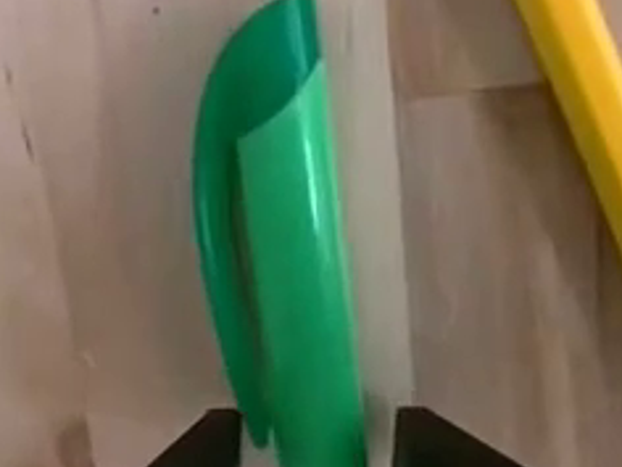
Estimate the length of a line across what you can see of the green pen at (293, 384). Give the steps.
Actual size ≈ 1.6 cm
Opposite edges: (234, 391), (357, 378)
Apparent size = √((357 − 234)² + (391 − 378)²) = 124 px
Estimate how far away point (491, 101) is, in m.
0.10
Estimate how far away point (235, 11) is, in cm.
10.1
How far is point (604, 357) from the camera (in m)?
0.11
